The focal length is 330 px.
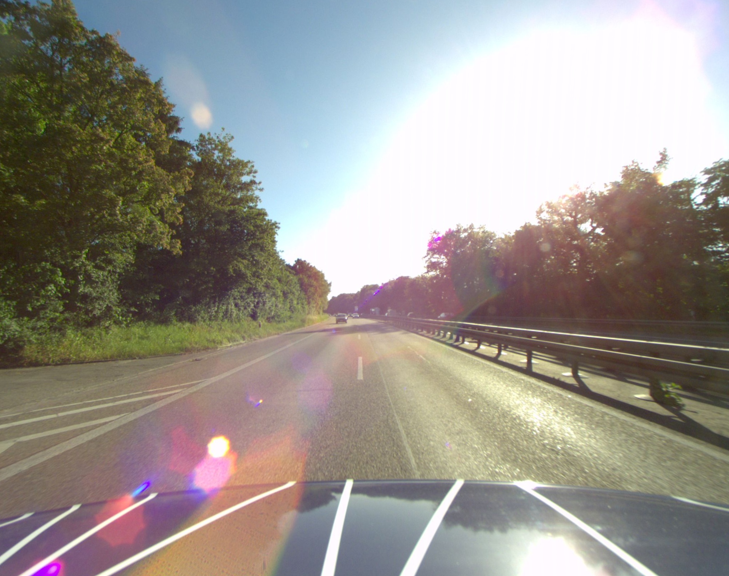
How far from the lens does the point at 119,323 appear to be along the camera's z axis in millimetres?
12859

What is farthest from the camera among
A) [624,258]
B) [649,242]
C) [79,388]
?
[624,258]

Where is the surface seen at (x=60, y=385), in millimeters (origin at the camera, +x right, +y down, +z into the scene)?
(-7921, 2530, 7938)

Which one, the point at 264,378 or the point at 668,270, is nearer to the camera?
the point at 264,378

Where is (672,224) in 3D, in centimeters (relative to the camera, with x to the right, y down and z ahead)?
(2067, -413, 2351)

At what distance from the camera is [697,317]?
22.3 metres

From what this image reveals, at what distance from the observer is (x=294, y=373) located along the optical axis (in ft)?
30.1

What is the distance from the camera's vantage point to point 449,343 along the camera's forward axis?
16.3 m

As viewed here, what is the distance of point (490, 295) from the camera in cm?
5464

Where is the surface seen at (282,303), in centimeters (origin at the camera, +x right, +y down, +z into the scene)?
(-1159, 227, 4517)

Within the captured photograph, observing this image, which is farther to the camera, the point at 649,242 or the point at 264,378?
the point at 649,242

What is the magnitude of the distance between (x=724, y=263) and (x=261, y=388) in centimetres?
3302

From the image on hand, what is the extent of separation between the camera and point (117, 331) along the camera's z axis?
45.3ft

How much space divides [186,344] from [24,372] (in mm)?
5798

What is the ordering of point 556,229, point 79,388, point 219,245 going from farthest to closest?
1. point 556,229
2. point 219,245
3. point 79,388

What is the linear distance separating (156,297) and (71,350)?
6.01 m

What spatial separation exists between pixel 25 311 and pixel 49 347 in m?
1.33

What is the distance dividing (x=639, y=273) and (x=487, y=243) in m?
39.9

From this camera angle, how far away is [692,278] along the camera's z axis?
2222cm

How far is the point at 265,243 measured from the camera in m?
22.3

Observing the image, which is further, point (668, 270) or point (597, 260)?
point (597, 260)

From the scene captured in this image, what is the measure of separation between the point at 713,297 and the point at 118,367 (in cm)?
3231

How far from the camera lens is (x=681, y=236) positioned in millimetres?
23434
